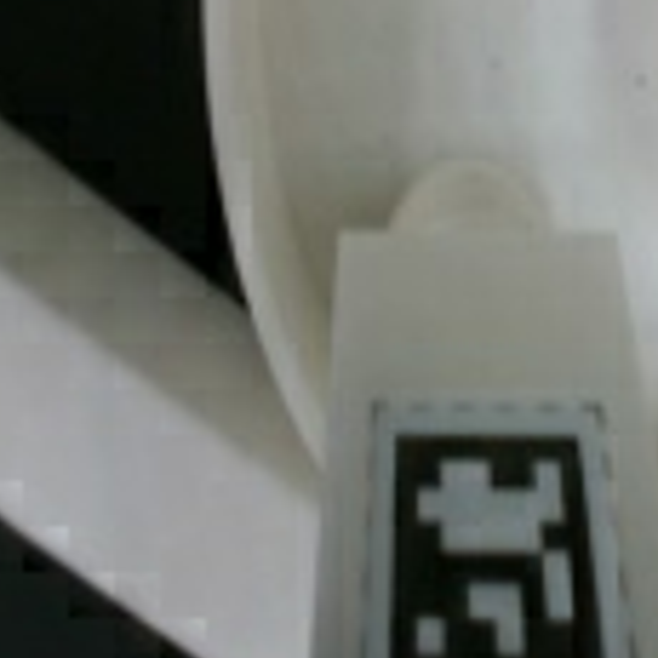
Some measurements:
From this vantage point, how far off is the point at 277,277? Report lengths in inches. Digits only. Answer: 5.2
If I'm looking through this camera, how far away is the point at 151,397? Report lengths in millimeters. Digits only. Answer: 135
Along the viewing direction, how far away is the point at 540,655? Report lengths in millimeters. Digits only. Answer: 70
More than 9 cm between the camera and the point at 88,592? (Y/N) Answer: Y
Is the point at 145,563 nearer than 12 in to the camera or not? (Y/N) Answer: Y
